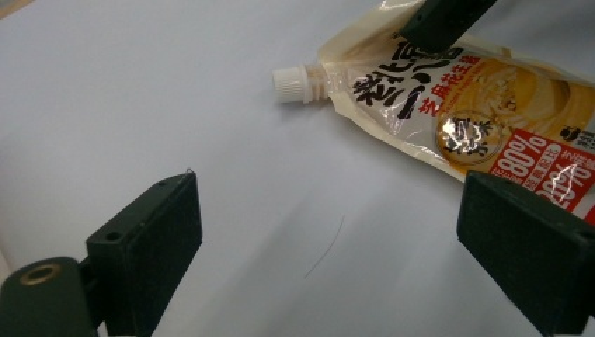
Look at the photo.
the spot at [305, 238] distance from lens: 132 mm
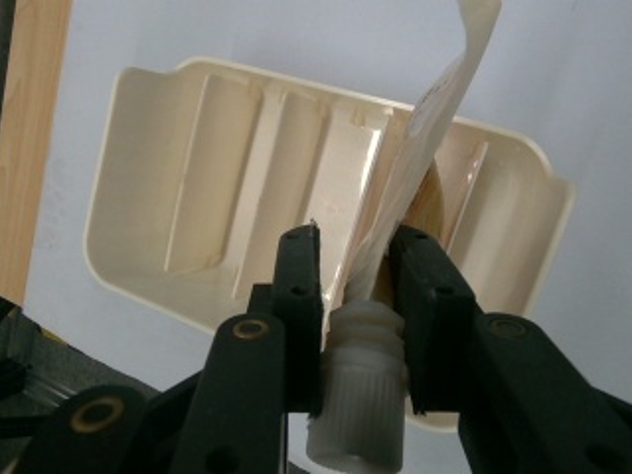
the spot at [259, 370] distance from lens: 64 mm
